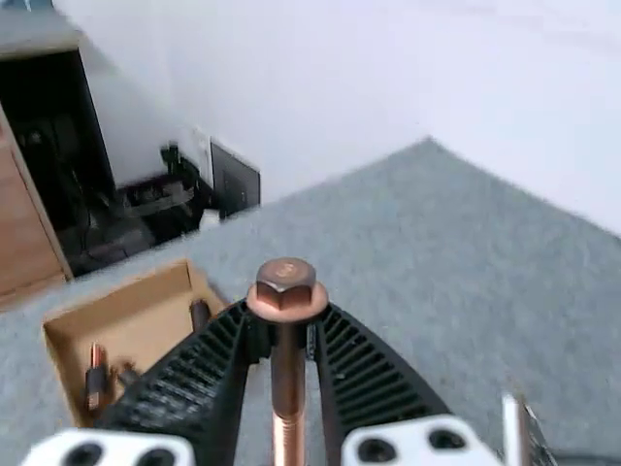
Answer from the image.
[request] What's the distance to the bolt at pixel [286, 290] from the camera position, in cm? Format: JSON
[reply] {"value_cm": 11.7}
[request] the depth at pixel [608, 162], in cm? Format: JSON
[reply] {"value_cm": 59.6}
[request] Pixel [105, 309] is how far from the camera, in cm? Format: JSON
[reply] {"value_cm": 50.0}
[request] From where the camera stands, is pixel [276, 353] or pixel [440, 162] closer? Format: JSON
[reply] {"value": "pixel [276, 353]"}
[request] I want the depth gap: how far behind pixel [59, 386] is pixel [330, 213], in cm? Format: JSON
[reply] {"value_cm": 23.1}
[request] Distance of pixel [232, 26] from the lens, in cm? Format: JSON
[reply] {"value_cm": 120.7}
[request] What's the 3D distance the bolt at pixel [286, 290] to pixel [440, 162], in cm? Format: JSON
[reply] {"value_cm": 74.5}
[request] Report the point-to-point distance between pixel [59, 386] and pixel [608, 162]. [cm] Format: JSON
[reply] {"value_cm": 73.0}
